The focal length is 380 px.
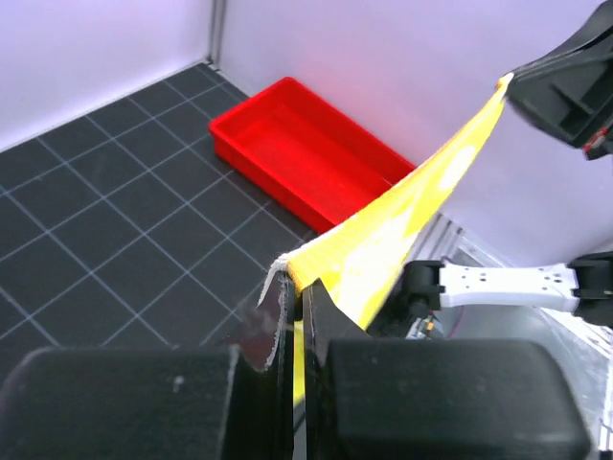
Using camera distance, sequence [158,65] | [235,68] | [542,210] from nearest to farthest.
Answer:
[542,210] → [158,65] → [235,68]

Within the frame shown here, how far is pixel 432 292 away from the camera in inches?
24.26

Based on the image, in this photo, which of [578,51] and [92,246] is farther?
[92,246]

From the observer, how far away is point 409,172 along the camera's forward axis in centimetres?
89.5

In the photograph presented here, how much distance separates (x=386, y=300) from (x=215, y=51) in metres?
0.786

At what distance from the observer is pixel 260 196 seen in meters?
0.807

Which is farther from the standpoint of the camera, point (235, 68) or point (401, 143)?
point (235, 68)

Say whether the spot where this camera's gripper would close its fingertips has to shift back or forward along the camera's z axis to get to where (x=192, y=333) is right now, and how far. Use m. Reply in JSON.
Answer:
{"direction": "forward", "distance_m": 0.468}

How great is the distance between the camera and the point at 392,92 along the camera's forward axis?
2.691 ft

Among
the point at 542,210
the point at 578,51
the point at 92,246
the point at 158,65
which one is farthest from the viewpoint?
the point at 158,65

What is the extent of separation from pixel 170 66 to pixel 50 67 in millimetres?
302

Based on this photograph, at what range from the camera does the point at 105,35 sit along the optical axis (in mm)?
731

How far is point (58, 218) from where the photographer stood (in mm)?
651

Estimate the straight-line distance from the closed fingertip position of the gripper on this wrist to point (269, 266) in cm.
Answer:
58.1

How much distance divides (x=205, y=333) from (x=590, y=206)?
77.2 cm

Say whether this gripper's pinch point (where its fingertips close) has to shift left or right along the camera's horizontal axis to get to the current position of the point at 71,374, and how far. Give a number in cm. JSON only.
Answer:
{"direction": "left", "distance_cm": 1.7}

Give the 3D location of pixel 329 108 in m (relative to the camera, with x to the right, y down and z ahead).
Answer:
(0.052, -0.300, 0.915)

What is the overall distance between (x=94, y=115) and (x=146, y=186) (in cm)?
21.5

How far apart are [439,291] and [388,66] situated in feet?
1.583

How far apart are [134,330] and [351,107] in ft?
2.185

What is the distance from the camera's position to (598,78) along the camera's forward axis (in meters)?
0.273

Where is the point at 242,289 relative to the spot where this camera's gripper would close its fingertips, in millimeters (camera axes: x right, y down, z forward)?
(-114, 87, 534)

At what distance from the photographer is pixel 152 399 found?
3.1cm

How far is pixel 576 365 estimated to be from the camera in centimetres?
81.2

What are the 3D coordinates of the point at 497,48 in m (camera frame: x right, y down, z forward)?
(0.339, -0.327, 0.663)

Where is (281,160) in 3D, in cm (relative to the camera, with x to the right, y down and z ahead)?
(-6.1, -16.7, 88.0)
